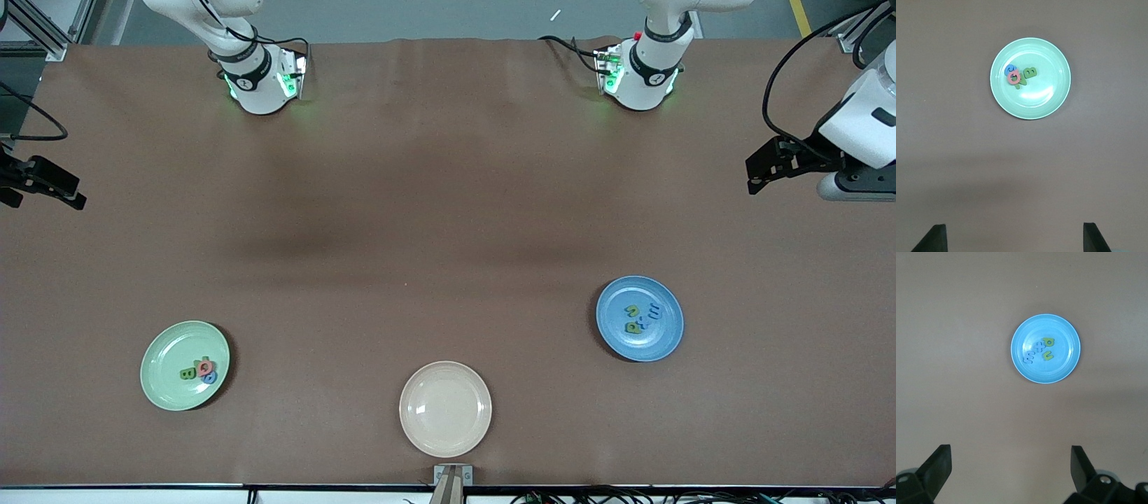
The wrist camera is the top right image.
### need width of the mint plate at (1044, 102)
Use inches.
7.9 inches

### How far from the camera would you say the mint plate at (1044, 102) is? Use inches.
23.1 inches

